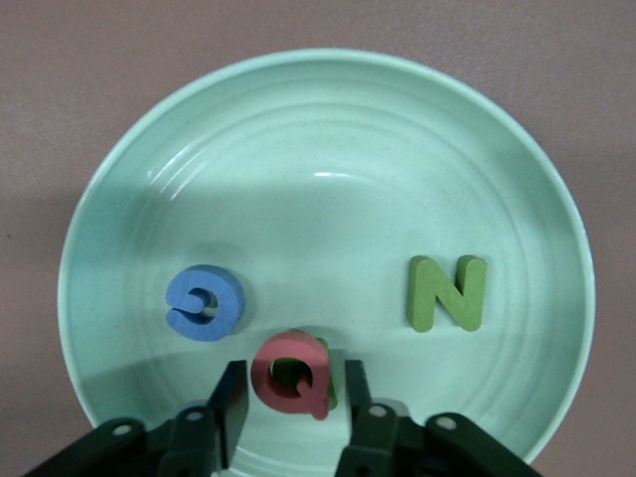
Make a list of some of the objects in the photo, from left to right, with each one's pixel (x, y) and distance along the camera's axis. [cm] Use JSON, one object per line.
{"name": "light green plate", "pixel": [315, 178], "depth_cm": 15.2}
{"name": "green foam letter", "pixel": [427, 283], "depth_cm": 15.4}

